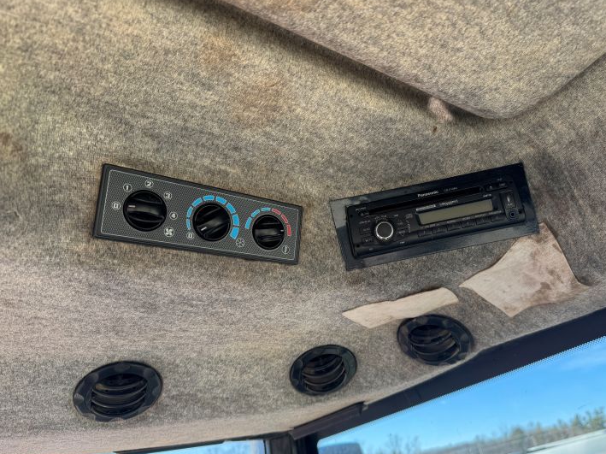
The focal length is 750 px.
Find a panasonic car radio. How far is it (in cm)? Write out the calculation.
Pixel: (434, 216)
Edge pixels: (338, 235), (530, 197)
Apparent size = √((530 − 338)² + (235 − 197)²) = 196 px
Physical size ≈ 21.1 cm
Depth = focal length × physical size / apparent size = 750 × 21.1 / 196 = 80.7 cm
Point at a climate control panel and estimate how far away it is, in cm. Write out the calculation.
Pixel: (194, 217)
Edge pixels: (98, 200), (298, 236)
Apparent size = √((298 − 98)² + (236 − 200)²) = 203 px
Physical size ≈ 20.2 cm
Depth = focal length × physical size / apparent size = 750 × 20.2 / 203 = 74.6 cm
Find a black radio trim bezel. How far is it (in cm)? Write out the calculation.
Pixel: (439, 241)
Edge pixels: (337, 236), (532, 200)
Apparent size = √((532 − 337)² + (236 − 200)²) = 198 px
Physical size ≈ 21.5 cm
Depth = focal length × physical size / apparent size = 750 × 21.5 / 198 = 81.4 cm
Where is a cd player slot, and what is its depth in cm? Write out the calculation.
Pixel: (426, 199)
Edge pixels: (368, 211), (481, 188)
Apparent size = √((481 − 368)² + (211 − 188)²) = 115 px
Physical size ≈ 12.4 cm
Depth = focal length × physical size / apparent size = 750 × 12.4 / 115 = 80.9 cm
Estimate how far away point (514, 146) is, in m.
0.791
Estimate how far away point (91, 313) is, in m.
0.784
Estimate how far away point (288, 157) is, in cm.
75.4
